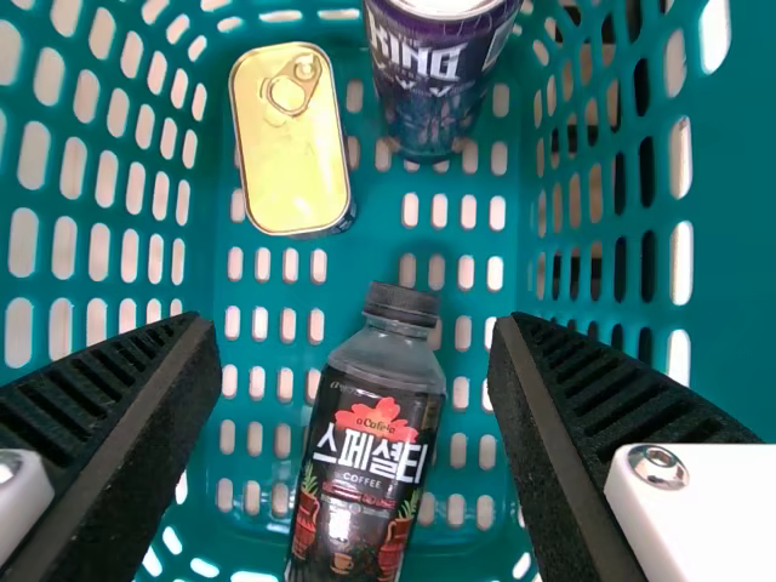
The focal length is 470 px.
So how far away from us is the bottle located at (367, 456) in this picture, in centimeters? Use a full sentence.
Relative to the camera, the bottle located at (367, 456) sits at a depth of 22 cm.
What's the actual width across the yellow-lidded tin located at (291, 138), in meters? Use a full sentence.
Edge to edge, the yellow-lidded tin located at (291, 138) spans 0.06 m.
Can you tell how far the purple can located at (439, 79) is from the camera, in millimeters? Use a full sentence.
The purple can located at (439, 79) is at a depth of 175 mm.
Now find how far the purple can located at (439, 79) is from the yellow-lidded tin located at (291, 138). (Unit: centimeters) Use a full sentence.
Taking depth into account, the yellow-lidded tin located at (291, 138) and the purple can located at (439, 79) are 10 cm apart.
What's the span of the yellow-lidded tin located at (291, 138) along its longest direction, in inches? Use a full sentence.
The estimate for the length of the yellow-lidded tin located at (291, 138) is 4 in.
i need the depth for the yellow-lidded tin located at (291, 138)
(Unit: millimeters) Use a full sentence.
The yellow-lidded tin located at (291, 138) is at a depth of 247 mm.
